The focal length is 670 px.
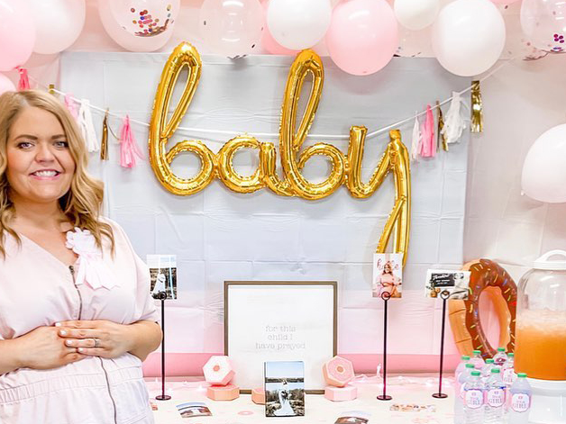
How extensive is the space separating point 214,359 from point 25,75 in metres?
1.31

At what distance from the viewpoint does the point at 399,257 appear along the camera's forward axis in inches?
105

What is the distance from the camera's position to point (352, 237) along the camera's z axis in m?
2.80

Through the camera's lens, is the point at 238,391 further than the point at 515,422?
Yes

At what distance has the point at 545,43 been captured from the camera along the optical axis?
251 cm

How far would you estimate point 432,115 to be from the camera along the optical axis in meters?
2.76

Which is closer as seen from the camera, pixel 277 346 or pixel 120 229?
pixel 120 229

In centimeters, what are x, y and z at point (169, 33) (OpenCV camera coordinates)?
(-45, -71, 266)

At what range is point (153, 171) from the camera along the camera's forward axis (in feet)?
8.87

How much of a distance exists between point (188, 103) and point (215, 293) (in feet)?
2.58

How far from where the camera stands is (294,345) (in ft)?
8.83

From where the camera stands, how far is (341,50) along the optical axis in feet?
8.32

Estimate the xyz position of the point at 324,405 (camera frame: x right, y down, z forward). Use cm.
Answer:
(16, 73, 254)

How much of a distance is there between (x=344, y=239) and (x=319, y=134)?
45 cm

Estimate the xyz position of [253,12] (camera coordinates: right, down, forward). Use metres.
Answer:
(-0.11, -0.73, 2.44)

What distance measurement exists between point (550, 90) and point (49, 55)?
83.3 inches

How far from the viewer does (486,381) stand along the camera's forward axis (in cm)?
228

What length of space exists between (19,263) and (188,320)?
1.20m

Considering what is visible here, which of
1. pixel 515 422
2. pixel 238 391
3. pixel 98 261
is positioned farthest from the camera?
pixel 238 391

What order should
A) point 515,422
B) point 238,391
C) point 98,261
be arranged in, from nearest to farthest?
point 98,261 → point 515,422 → point 238,391

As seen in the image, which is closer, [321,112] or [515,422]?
[515,422]

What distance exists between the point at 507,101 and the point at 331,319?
3.95 ft

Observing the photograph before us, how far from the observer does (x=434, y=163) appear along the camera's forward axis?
2808mm
